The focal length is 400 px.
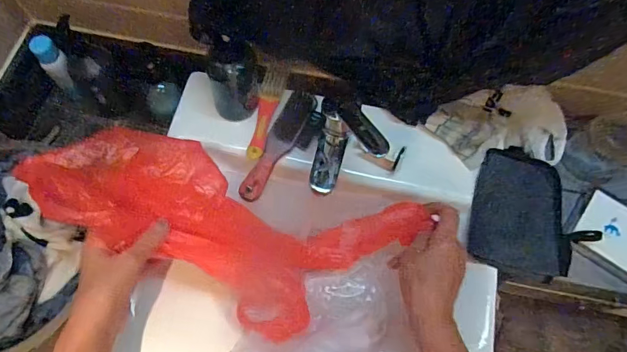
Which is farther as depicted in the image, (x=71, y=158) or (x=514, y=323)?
(x=514, y=323)

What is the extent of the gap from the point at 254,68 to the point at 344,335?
0.347 metres

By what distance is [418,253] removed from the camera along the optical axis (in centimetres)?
43.8

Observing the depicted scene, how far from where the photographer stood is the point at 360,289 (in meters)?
0.506

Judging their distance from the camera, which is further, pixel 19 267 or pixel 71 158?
pixel 19 267

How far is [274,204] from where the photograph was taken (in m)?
0.532

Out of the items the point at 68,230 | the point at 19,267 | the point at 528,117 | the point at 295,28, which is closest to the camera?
the point at 19,267

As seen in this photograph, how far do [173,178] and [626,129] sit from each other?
50.3 cm

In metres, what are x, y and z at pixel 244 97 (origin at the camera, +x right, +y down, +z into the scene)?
(-0.092, -0.102, 0.515)

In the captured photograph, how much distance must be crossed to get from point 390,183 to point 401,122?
3.24 inches

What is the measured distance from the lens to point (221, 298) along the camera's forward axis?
488 mm

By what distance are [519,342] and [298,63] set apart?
0.483 meters

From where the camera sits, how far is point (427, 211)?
482 mm

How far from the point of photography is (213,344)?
0.462 m

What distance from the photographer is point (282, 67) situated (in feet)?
1.674

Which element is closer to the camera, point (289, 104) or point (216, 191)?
point (216, 191)

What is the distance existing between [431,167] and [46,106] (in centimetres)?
58.2

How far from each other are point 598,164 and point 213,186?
17.71 inches

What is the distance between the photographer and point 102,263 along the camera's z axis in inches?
12.91

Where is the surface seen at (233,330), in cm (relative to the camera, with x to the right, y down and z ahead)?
(-9.9, 19.0, 47.8)

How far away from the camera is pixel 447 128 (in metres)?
0.537

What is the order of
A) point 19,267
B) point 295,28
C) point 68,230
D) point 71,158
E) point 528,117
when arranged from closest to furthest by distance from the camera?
point 71,158
point 19,267
point 68,230
point 295,28
point 528,117

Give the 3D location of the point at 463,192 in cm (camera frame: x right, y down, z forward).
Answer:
(18.0, 2.0, 52.1)
